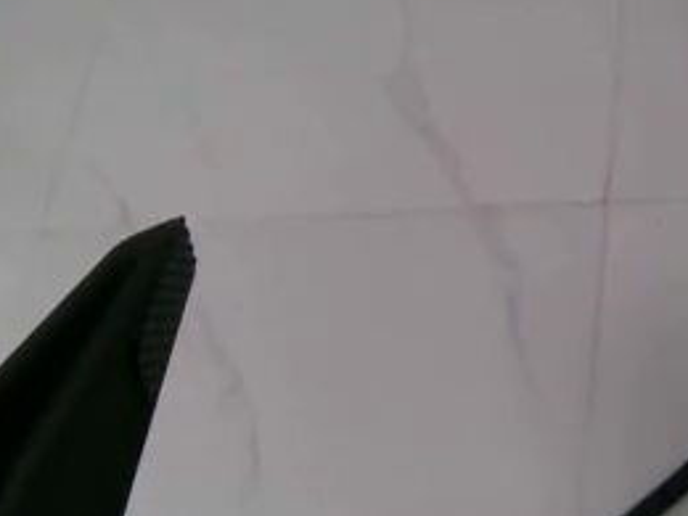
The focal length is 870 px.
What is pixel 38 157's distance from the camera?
1313mm

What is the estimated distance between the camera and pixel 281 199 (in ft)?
3.467

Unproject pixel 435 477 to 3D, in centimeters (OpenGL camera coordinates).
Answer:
(9.1, -21.6, -83.8)

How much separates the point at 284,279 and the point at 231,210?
13.4 cm

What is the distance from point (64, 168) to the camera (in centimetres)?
127.7

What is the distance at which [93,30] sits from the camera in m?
1.356

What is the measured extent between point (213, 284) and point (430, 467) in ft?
1.202

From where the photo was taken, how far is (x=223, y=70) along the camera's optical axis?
3.895 feet

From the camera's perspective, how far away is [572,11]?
0.945 meters

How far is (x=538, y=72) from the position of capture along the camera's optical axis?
0.939 m

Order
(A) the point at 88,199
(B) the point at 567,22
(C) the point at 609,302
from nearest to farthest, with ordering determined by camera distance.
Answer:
(C) the point at 609,302 → (B) the point at 567,22 → (A) the point at 88,199

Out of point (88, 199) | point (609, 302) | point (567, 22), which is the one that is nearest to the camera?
point (609, 302)

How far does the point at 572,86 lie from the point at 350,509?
0.502 m

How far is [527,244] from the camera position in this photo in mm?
873

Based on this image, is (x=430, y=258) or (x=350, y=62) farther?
(x=350, y=62)

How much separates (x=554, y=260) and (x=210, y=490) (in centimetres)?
45.0

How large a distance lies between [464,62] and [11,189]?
708mm

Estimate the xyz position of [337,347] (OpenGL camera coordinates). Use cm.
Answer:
(-0.4, -9.8, -94.5)

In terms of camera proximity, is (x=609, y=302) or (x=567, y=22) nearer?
(x=609, y=302)

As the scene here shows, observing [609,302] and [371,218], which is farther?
[371,218]

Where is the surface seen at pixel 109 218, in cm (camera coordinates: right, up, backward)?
(-30.5, 5.2, -118.9)

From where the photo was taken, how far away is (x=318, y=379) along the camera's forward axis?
94.3 cm

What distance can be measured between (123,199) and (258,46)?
272mm
